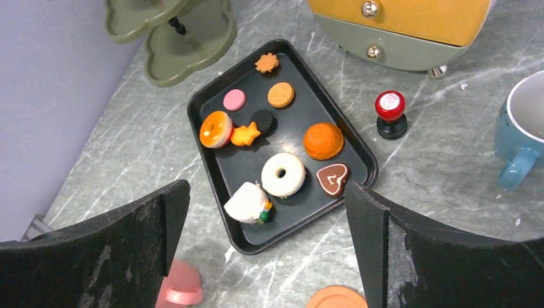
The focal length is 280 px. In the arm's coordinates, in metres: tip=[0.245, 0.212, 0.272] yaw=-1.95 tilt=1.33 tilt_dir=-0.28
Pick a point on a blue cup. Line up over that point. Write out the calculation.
Blue cup: at (518, 139)
Spot straight below the gripper: (348, 244)
Gap right in the image ≈ 0.185 m
Gap up in the image ≈ 0.078 m
Image right, in the arm's axes = (cos(yaw), sin(yaw)) = (cos(-1.95), sin(-1.95)) = (-0.370, -0.929)
Image up, in the arm's axes = (-sin(yaw), cos(yaw)) = (0.929, -0.370)
Move = gap right × image right + gap up × image up = 0.185 × (-0.370, -0.929) + 0.078 × (0.929, -0.370) = (0.004, -0.201) m
Target = tip + move = (0.245, 0.212) + (0.004, -0.201) = (0.249, 0.011) m
Distance to move = √(0.004² + (-0.201)²) = 0.201 m
Lined up already (within 0.02 m)? 0.201 ≥ 0.02, so no
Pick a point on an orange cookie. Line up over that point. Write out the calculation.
Orange cookie: at (282, 91)
Spot straight below the gripper: (348, 244)
Gap right in the image ≈ -0.084 m
Gap up in the image ≈ 0.260 m
Image right, in the arm's axes = (cos(yaw), sin(yaw)) = (cos(-1.95), sin(-1.95)) = (-0.370, -0.929)
Image up, in the arm's axes = (-sin(yaw), cos(yaw)) = (0.929, -0.370)
Move = gap right × image right + gap up × image up = -0.084 × (-0.370, -0.929) + 0.260 × (0.929, -0.370) = (0.273, -0.018) m
Target = tip + move = (0.245, 0.212) + (0.273, -0.018) = (0.518, 0.194) m
Distance to move = √(0.273² + (-0.018)²) = 0.274 m
Lined up already (within 0.02 m)? 0.274 ≥ 0.02, so no
